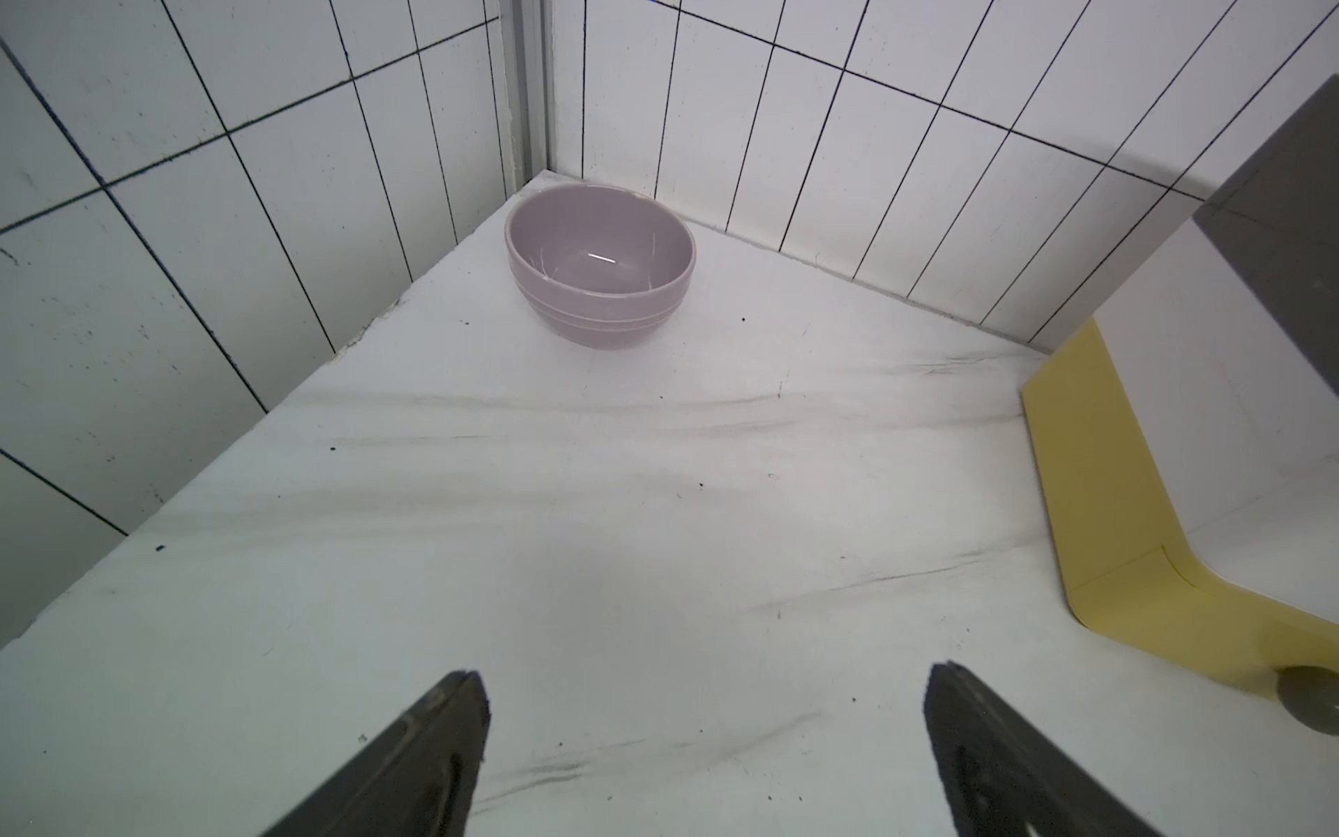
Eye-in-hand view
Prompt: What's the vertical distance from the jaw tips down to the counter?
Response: I'd estimate 0.119 m.

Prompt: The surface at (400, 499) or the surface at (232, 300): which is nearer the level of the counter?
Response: The surface at (400, 499) is lower.

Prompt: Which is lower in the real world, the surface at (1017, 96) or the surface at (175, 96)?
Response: The surface at (175, 96) is lower.

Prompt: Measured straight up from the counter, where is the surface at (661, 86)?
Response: Its height is 0.072 m.

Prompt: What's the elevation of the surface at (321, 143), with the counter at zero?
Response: It's 0.067 m up.

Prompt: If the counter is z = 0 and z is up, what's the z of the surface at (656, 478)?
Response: Its height is 0.000 m.

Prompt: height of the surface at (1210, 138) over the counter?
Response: It's 0.159 m up.

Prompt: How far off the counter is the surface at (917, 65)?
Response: Its height is 0.141 m.

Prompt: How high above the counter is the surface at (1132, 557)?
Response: Its height is 0.037 m.

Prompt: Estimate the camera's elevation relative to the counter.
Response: The camera is at 0.223 m.

